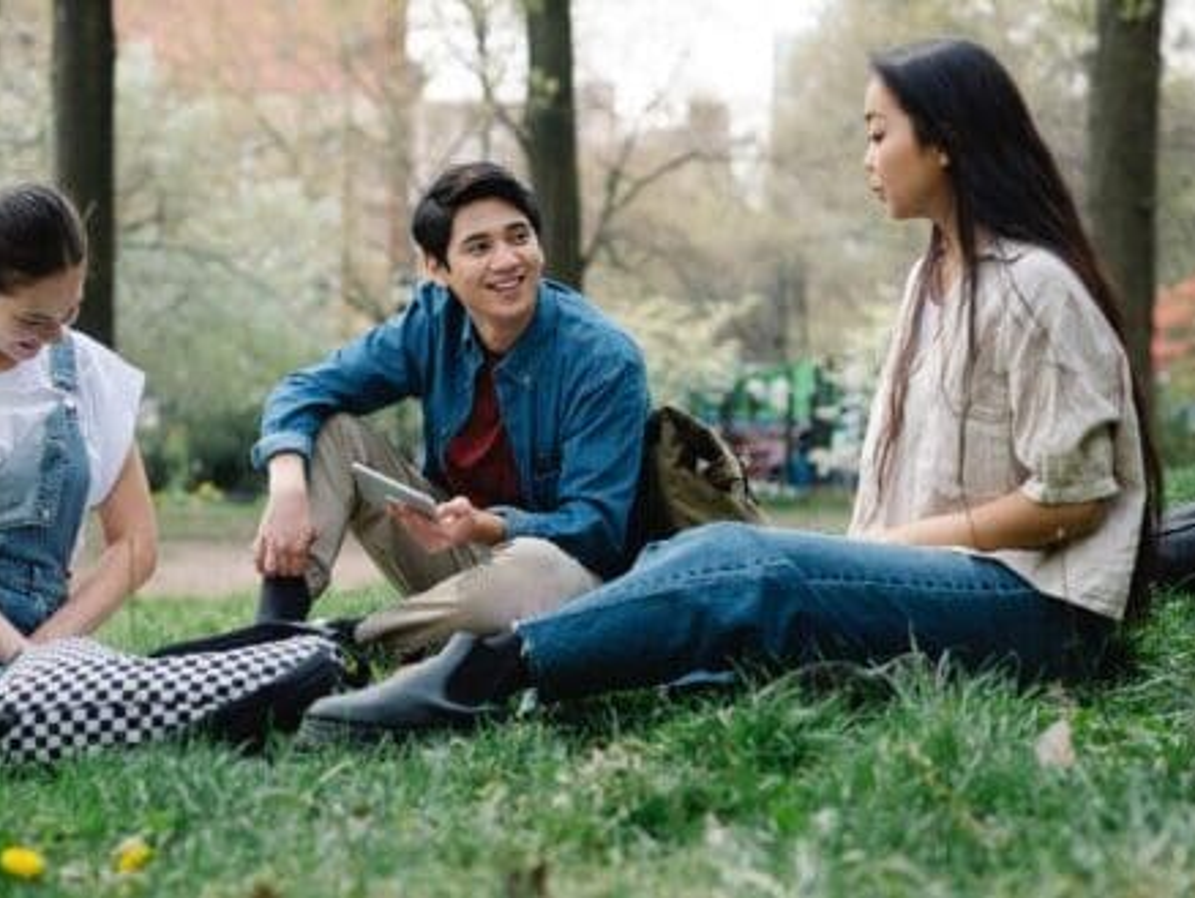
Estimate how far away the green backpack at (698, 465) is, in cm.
430.9
